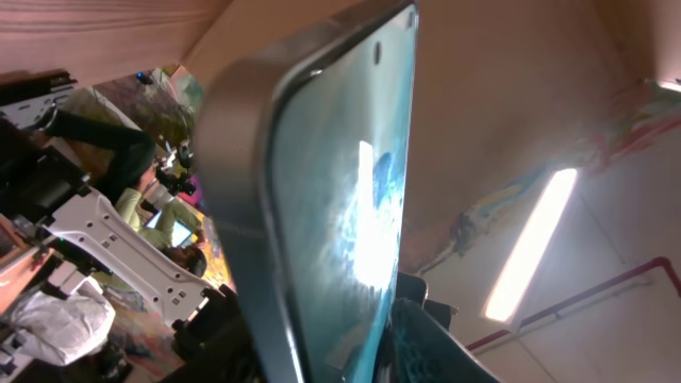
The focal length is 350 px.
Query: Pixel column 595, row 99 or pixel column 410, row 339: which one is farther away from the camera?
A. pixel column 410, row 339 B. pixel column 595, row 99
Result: B
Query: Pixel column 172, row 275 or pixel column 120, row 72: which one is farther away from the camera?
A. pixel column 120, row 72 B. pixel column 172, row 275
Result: A
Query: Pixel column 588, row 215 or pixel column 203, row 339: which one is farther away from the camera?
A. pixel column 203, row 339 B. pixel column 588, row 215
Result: B
